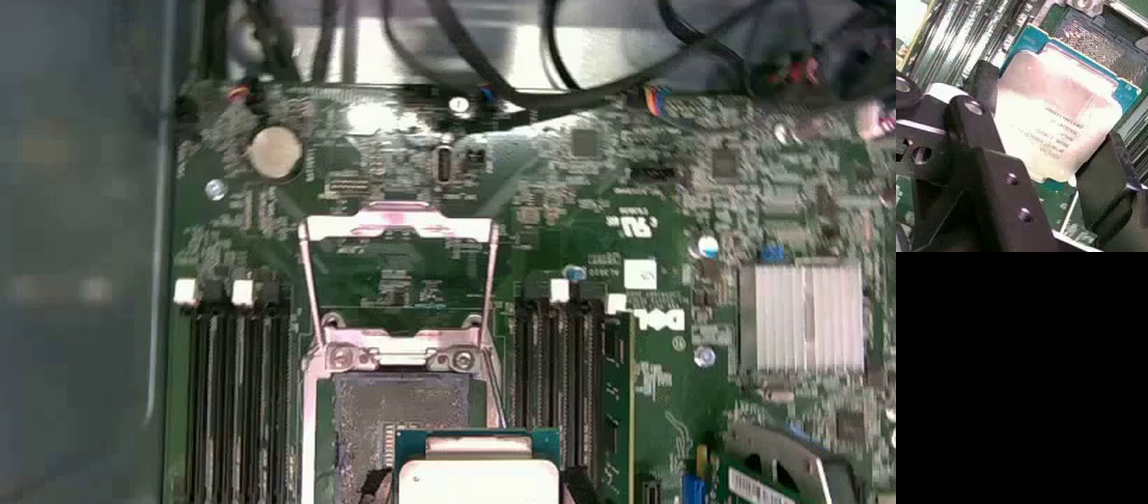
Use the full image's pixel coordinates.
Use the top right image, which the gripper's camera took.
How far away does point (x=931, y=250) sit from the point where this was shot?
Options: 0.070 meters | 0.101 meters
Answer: 0.070 meters
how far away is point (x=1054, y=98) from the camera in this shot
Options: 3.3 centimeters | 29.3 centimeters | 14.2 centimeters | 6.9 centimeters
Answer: 14.2 centimeters
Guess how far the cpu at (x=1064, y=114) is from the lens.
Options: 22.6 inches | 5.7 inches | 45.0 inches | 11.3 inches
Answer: 5.7 inches
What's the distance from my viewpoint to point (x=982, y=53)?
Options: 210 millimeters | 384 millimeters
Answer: 210 millimeters
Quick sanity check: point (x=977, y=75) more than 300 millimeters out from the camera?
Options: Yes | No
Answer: No
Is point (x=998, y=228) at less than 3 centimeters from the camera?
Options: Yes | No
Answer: No
